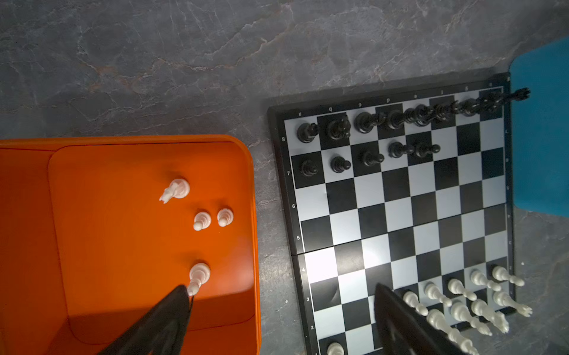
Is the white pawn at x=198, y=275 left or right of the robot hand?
Left, no doubt.
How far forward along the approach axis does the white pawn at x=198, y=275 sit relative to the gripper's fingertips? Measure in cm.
It's 7.4 centimeters.
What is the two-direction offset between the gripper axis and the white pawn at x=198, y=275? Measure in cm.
Shift 8.0 centimeters left and 7.7 centimeters down.
